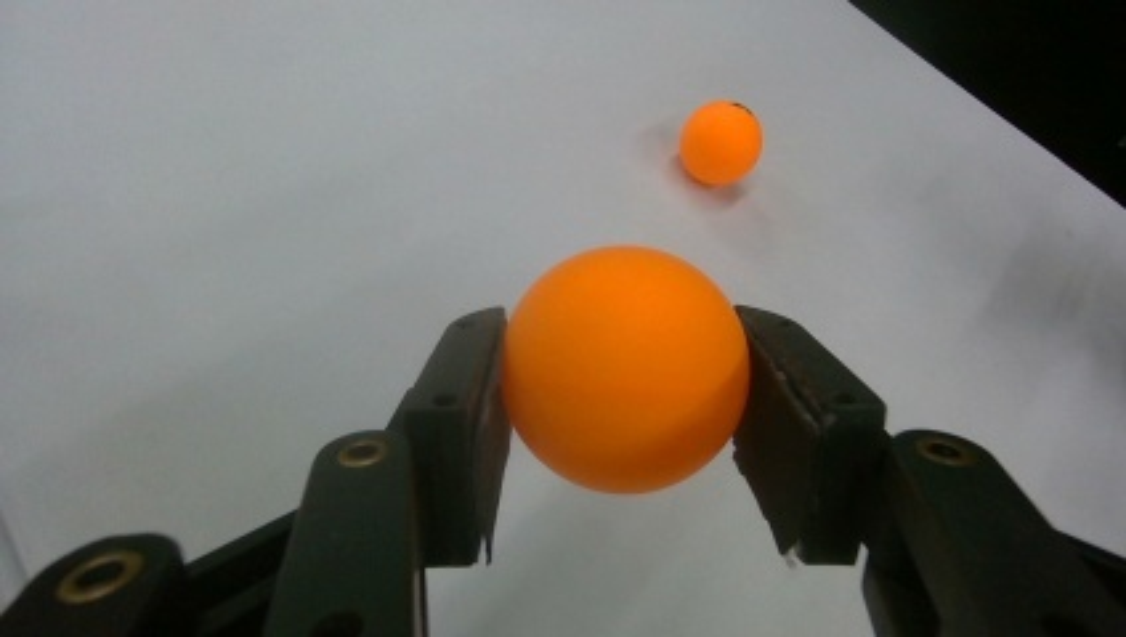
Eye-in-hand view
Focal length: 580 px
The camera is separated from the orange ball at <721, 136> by 0.269 metres.
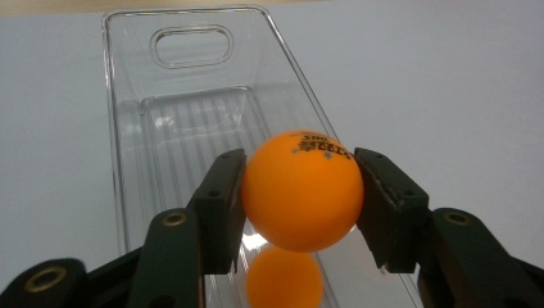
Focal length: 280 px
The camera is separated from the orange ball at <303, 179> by 0.066 metres.
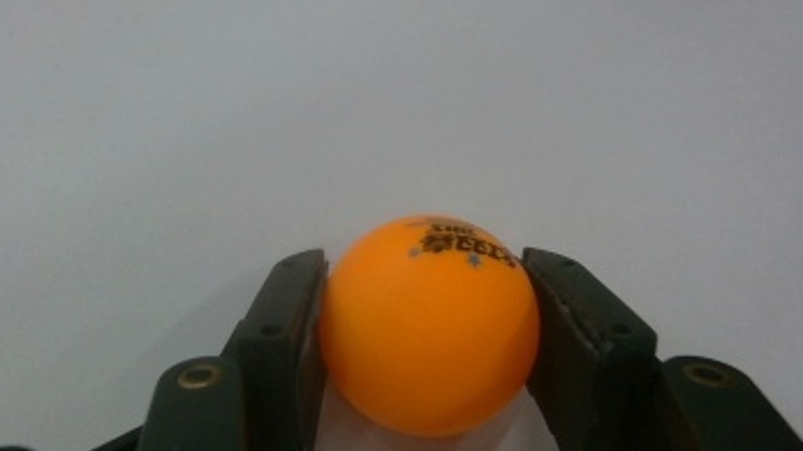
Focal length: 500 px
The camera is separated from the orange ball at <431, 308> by 0.066 metres.
